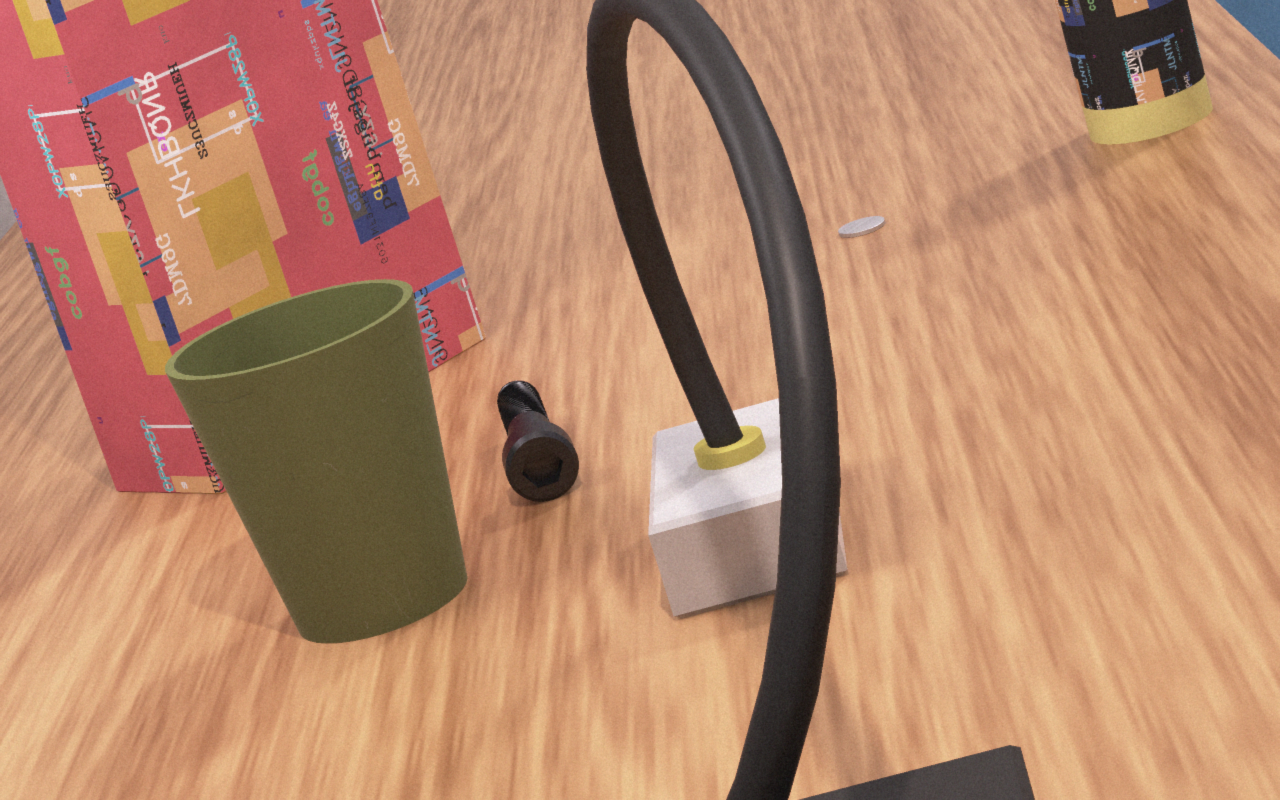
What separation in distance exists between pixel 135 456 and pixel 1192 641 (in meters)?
0.517

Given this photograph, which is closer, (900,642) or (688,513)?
(900,642)

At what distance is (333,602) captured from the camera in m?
0.910

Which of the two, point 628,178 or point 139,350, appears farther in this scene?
point 139,350

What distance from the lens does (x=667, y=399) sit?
1.057 meters

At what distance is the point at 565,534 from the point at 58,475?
1.075ft

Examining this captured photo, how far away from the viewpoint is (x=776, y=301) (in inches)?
22.02

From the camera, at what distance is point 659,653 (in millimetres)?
833

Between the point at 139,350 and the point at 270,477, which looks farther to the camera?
the point at 139,350

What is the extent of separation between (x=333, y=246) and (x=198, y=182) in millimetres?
69

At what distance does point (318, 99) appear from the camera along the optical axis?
3.749 ft

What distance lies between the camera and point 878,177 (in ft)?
4.168

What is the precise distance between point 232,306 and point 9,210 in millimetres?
2421

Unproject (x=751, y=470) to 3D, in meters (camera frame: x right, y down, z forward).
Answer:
(0.033, 0.021, 0.865)

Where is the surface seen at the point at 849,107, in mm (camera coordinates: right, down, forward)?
(100, -140, 1414)

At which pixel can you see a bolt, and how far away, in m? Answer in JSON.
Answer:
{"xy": [534, 446], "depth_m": 0.981}

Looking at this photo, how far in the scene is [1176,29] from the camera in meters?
1.193

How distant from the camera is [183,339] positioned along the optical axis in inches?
43.08

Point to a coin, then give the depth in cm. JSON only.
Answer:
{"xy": [861, 227], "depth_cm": 119.3}
